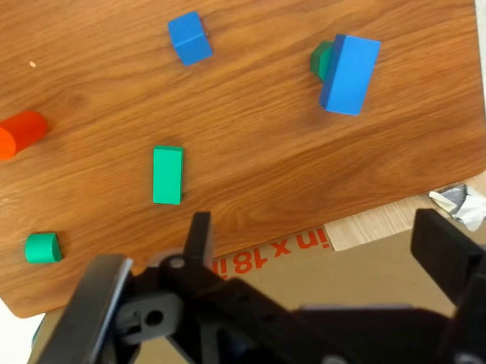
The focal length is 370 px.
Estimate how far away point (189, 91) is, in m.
0.36
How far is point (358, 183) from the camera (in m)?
0.41
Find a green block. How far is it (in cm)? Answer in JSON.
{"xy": [320, 61], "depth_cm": 32.0}
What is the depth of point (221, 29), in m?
0.34
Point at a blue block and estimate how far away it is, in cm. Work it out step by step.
Pixel: (351, 76)
Opposite edges: (339, 113), (358, 37)
Size in the image = sqrt((358 - 339)**2 + (113 - 37)**2) = 78 px
Real size ~ 5.8 cm
Distance = focal length * real size / size in the image = 370 * 5.8 / 78 = 27.5 cm
